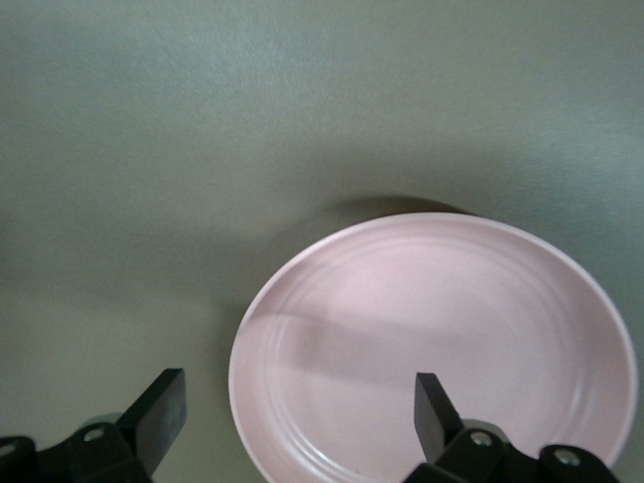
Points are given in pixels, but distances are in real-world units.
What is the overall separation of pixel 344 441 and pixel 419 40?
8.54 inches

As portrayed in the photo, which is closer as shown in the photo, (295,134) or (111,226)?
(295,134)

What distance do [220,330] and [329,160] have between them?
0.113 m

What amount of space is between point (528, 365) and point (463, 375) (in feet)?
0.113

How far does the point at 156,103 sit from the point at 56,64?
5.0 centimetres

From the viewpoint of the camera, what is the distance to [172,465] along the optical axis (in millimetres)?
252

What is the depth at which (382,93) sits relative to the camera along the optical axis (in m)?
0.176

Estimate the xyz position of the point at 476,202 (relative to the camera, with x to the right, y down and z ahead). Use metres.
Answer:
(0.073, -0.021, 0.188)

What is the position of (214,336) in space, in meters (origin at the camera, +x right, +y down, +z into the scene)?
(-0.063, 0.052, 0.222)

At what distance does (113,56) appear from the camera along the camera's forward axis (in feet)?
0.595

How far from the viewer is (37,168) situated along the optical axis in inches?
7.90

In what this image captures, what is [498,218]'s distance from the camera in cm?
18.9

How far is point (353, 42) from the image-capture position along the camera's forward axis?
171 millimetres

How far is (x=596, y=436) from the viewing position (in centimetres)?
20.1

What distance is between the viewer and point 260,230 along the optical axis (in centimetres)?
20.1

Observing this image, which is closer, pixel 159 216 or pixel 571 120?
pixel 571 120

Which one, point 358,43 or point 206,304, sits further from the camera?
point 206,304

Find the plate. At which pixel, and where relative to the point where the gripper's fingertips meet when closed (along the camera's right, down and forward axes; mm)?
(433, 342), offset (68, -10, 45)
